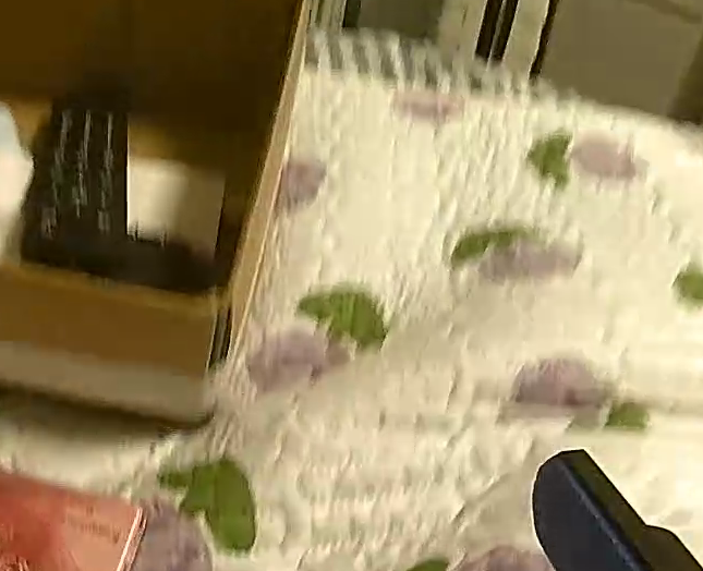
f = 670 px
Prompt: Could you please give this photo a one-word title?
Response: Bedspread

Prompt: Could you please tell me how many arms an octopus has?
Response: Eight arms

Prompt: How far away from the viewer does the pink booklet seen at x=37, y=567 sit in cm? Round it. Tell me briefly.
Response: 21 cm from the camera.

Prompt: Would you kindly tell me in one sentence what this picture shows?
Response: An open box with dark and white items inside sits on a pale quilted cover printed with purple and green shapes, with a reddish-pink item and a dark gripper finger at the edges.

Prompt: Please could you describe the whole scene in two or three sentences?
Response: A cream-coloured quilted cover with a purple and green print fills most of this slightly blurry view. An open brown box holding a black item with pale markings and a white item stands at the upper left, and a flat reddish-pink item lies at the lower left. A dark gripper finger reaches in from the lower right.

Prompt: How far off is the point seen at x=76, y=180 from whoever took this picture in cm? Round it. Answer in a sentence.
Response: It's 28 cm away.

